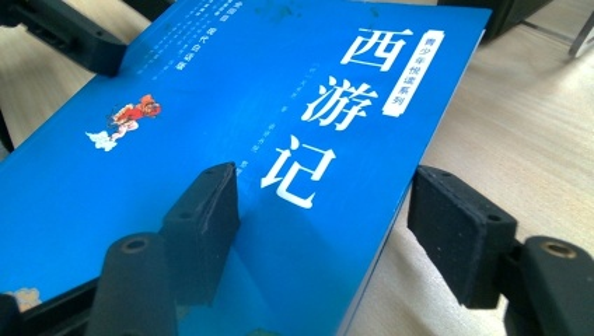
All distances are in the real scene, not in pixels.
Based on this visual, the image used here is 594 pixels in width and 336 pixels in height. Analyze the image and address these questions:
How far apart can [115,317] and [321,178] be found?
2.40 inches

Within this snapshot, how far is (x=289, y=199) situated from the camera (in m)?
0.09

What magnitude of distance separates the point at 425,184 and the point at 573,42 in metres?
0.14

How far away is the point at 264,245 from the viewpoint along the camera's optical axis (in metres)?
0.08

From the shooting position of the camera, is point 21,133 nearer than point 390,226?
No

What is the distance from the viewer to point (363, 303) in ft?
0.38

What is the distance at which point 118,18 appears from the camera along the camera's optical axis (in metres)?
0.24

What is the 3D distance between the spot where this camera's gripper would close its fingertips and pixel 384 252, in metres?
0.04

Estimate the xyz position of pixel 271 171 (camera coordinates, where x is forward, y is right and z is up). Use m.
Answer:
(0.096, -0.008, -0.001)

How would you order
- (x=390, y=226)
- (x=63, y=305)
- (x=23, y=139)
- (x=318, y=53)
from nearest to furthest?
(x=63, y=305), (x=390, y=226), (x=318, y=53), (x=23, y=139)

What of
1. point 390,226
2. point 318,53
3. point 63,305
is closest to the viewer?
point 63,305

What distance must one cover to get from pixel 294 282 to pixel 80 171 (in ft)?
0.30

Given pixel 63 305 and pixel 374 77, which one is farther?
pixel 374 77

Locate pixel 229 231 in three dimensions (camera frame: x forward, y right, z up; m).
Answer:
(0.080, -0.018, -0.017)

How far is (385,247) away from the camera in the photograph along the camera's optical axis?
0.12 metres

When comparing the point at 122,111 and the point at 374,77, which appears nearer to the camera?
the point at 374,77

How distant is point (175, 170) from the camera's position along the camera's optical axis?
0.10m

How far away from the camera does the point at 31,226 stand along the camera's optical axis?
101mm

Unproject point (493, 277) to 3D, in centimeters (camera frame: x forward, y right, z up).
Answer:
(6.6, 4.3, -2.4)

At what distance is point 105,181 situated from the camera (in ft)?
0.35

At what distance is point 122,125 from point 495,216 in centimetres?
13.3

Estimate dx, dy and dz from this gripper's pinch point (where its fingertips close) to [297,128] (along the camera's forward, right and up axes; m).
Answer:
(-0.010, -0.008, 0.020)

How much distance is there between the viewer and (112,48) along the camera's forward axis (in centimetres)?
14.8

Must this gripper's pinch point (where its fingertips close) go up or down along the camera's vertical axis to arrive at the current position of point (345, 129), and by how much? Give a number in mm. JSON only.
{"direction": "up", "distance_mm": 19}

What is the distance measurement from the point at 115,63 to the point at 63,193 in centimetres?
7.8

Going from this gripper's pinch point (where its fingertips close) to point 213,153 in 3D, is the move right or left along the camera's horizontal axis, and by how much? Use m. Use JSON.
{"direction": "left", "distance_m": 0.037}

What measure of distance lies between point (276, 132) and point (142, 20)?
205 mm
